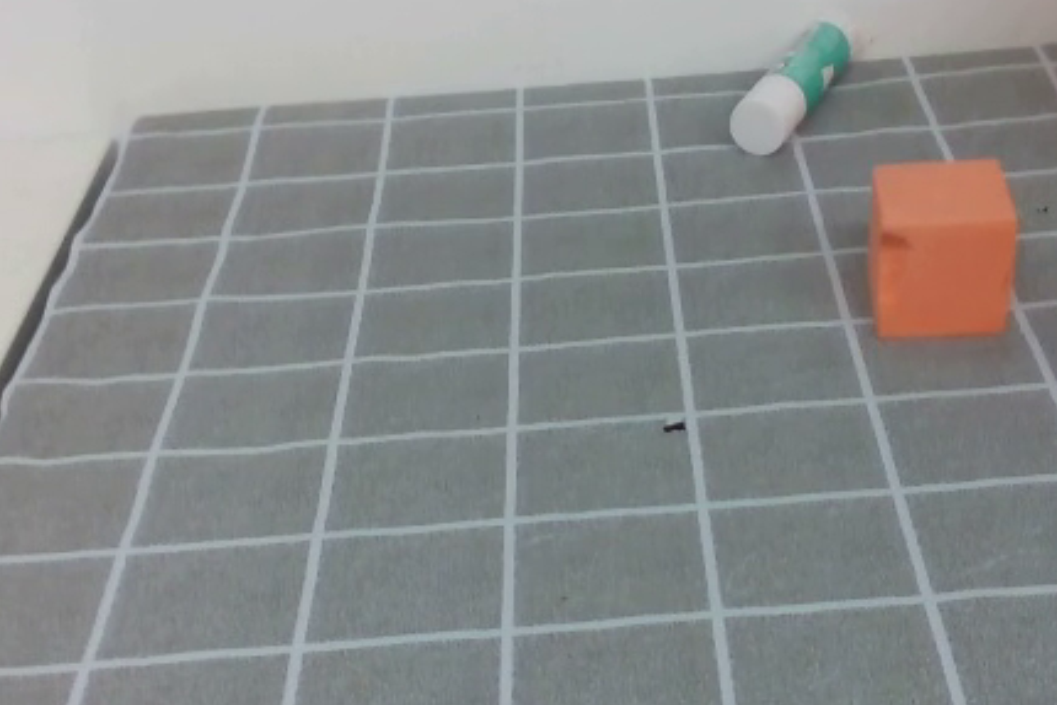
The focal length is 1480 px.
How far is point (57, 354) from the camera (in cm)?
46.6
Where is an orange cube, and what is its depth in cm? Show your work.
Location: (942, 232)
Edge pixels: (940, 164), (946, 336)
Size in pixels = √((946 − 940)² + (336 − 164)²) = 172 px
Actual size ≈ 5.0 cm
Distance from the camera = focal length × actual size ÷ size in pixels = 1480 × 5.0 ÷ 172 = 43.0 cm
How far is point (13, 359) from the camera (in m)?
0.473
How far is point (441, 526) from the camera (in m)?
0.384
